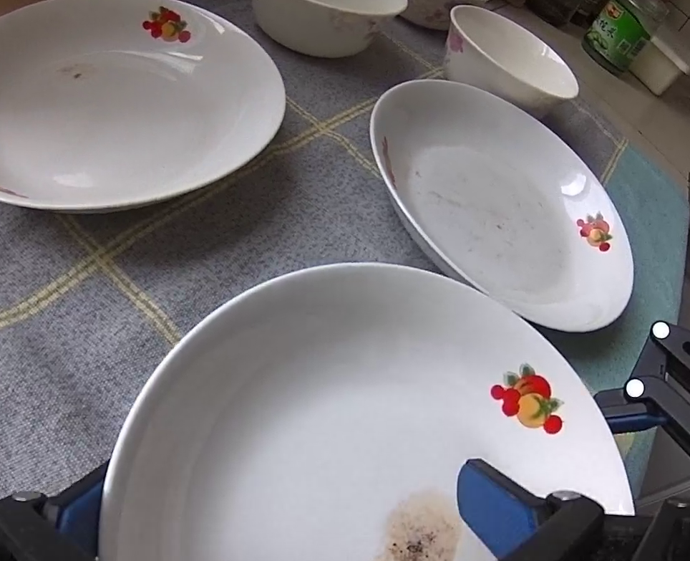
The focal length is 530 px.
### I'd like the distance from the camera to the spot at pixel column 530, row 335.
Approx. 0.182 m

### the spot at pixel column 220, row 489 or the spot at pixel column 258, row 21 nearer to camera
The spot at pixel column 220, row 489

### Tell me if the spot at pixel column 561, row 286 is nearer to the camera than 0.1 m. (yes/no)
No

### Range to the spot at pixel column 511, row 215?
Approx. 0.317 m

